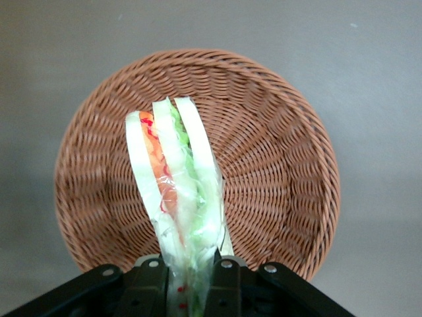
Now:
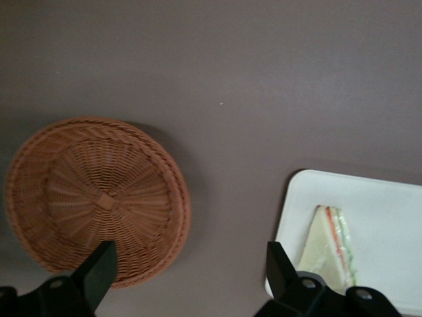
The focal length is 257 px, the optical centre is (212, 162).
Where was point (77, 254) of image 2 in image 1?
hidden
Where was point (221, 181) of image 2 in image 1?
[362, 145]
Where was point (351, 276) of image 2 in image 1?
out of view
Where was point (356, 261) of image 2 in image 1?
out of view
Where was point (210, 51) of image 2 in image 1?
out of view
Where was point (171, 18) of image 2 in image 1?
out of view
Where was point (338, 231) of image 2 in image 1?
out of view
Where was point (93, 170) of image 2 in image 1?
hidden
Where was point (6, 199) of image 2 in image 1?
[58, 194]
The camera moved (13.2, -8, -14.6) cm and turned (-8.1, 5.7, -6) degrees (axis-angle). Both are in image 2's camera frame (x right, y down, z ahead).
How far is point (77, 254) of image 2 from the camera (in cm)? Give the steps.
In image 1: hidden, so can't triangulate
Depth ≈ 45.7 cm
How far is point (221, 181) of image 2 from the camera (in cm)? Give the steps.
In image 1: (362, 145)
Lens distortion: small
Corrected for the turn = (362, 145) rotated by (8.1, -5.7, 6) degrees = (334, 124)
Parallax in x = 334 - 221 = 113 px
Pixels from centre = 334 - 212 = 122 px
Depth = (focal length · move right - pixels from centre · move ahead) / parallax = (257 · 13.2 - 122 · (-14.6)) / 113 = (3392.4 - (-1781.2)) / 113 = 5173.6 / 113 = 45.8 cm
